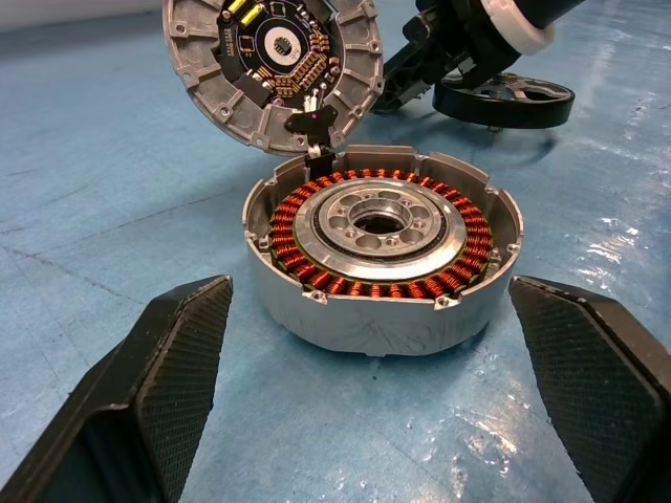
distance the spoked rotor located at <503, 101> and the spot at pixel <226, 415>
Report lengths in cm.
22.1 centimetres
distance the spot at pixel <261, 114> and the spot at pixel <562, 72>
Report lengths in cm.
31.1 centimetres
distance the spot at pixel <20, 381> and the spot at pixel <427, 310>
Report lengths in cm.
12.5 centimetres
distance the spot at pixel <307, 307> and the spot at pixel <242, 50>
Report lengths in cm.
11.2 centimetres
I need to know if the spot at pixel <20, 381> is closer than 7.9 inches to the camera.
Yes
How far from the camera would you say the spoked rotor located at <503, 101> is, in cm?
23.6 centimetres
